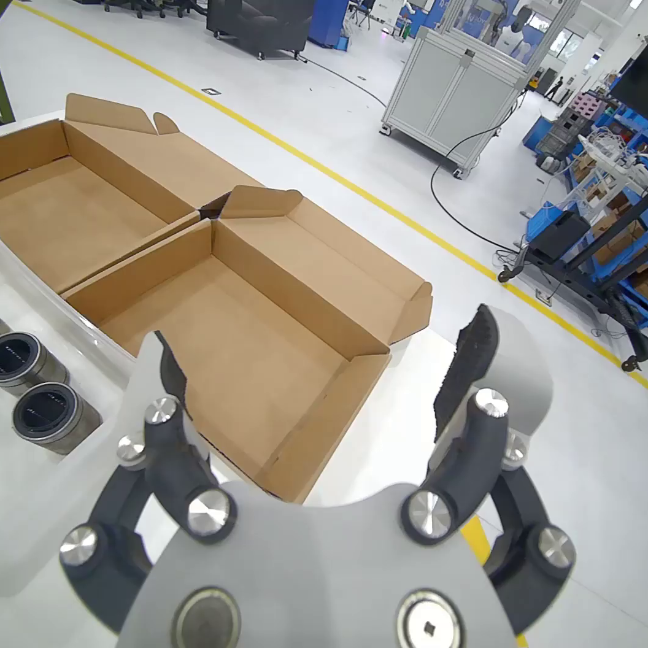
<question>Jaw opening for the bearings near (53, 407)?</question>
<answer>Approximately 6.5 centimeters</answer>
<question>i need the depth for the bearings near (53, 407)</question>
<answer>Approximately 25.7 centimeters</answer>
